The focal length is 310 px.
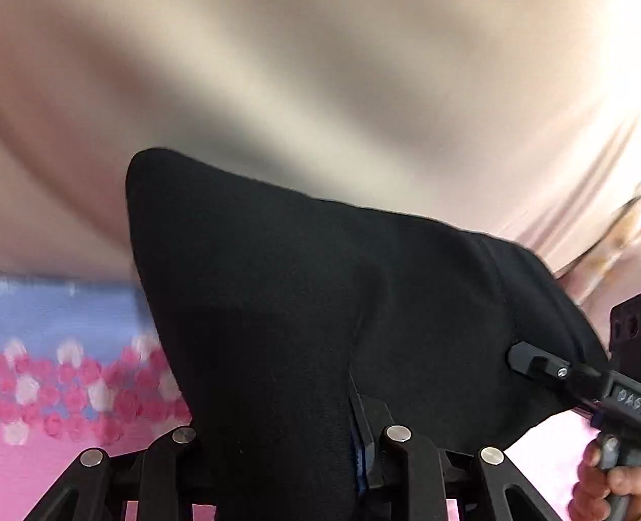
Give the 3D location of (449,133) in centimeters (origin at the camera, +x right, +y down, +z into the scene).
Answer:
(10.3, -10.2, 22.1)

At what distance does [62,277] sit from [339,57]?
1.291 feet

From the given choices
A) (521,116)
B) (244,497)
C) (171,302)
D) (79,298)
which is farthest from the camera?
(79,298)

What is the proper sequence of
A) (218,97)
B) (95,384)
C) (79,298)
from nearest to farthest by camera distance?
(218,97) < (95,384) < (79,298)

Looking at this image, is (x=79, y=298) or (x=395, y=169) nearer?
(x=395, y=169)

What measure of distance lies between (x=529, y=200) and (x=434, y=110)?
0.770ft

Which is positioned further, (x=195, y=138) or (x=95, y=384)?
(x=95, y=384)

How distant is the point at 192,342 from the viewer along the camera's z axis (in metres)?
0.092

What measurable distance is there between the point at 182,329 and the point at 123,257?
0.258 m

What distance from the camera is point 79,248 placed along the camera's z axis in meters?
0.258

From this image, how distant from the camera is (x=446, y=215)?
0.995 feet

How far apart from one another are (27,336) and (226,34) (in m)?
0.392

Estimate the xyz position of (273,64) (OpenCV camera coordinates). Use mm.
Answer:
(-24, -111, 151)

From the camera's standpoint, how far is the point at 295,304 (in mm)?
108

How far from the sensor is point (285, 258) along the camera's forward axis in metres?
0.120

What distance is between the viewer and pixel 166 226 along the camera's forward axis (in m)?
0.108

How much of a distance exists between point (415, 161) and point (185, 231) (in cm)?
19.2

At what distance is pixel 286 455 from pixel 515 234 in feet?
1.491

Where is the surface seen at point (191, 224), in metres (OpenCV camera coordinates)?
(-0.049, -0.015, 0.112)

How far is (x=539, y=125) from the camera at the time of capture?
23.2 cm

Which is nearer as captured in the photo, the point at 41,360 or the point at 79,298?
the point at 41,360

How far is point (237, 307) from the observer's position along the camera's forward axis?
0.098m

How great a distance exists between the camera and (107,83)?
127mm
